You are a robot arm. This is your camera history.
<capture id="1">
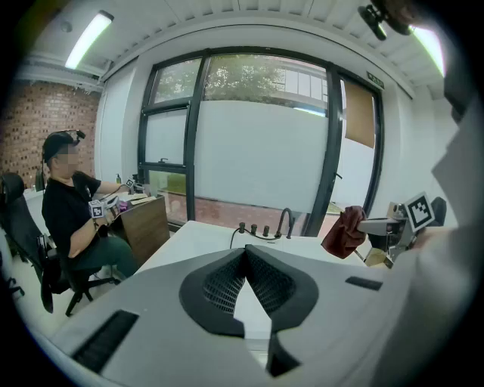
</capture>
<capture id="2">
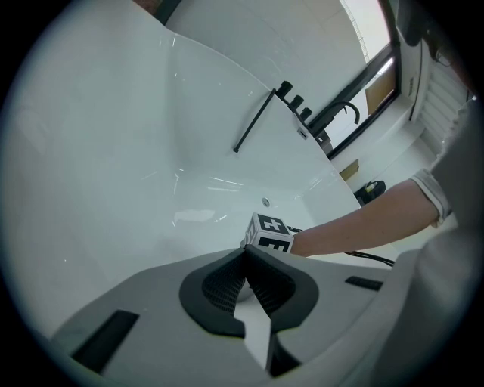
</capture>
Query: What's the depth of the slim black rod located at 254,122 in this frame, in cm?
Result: 37.7 cm.
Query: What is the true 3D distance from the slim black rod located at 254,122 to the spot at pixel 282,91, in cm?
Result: 18.3 cm.
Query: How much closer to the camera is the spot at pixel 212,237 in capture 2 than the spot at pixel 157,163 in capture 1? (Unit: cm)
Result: 85.4 cm.
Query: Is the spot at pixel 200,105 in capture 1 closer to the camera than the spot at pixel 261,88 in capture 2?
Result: Nope.
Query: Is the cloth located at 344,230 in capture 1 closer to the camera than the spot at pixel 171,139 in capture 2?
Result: Yep.
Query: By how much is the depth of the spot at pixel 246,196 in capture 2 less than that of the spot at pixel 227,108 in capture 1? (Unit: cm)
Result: 45.0 cm.
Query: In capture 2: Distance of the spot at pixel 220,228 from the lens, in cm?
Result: 41.9 cm.
